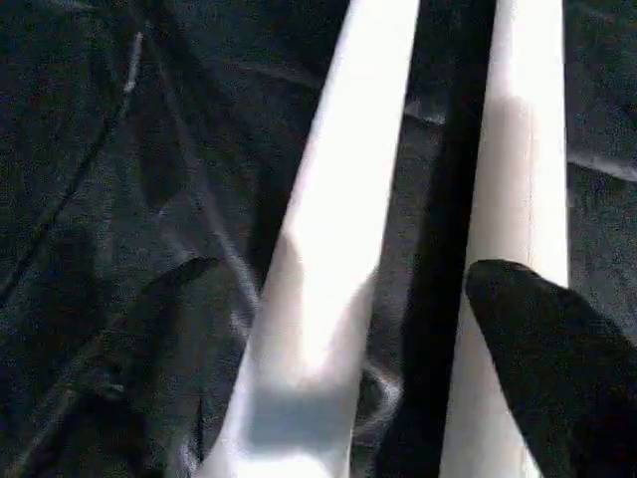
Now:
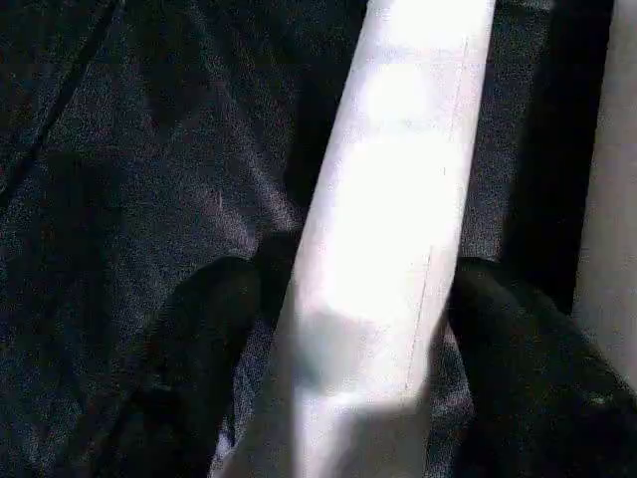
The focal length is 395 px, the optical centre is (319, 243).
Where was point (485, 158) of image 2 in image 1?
[402, 226]
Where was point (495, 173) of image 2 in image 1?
[409, 237]
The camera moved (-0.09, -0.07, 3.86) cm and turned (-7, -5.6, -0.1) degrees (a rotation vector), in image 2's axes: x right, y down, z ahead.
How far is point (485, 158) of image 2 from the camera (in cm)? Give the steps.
Same point in image 1: (402, 226)
Lens distortion: small
Without the rotation = (402, 226) rotated by (7, 5.6, 0.1) degrees = (445, 176)
Disparity in x = 445 - 485 = -40 px
Pixels from centre = 445 - 319 = 126 px
Depth = (focal length × move right - pixels from centre × move ahead) / disparity = (395 × (-0.09) - 126 × 3.86) / (-40) = (-35.55 - 486.36) / (-40) = -521.91 / (-40) = 13.0 cm
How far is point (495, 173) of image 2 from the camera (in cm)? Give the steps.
Same point in image 1: (409, 237)
Lens distortion: small
Without the rotation = (409, 237) rotated by (7, 5.6, 0.1) degrees = (452, 188)
Disparity in x = 452 - 495 = -43 px
Pixels from centre = 452 - 319 = 133 px
Depth = (focal length × move right - pixels from centre × move ahead) / disparity = (395 × (-0.09) - 133 × 3.86) / (-43) = (-35.55 - 513.38) / (-43) = -548.93 / (-43) = 12.8 cm
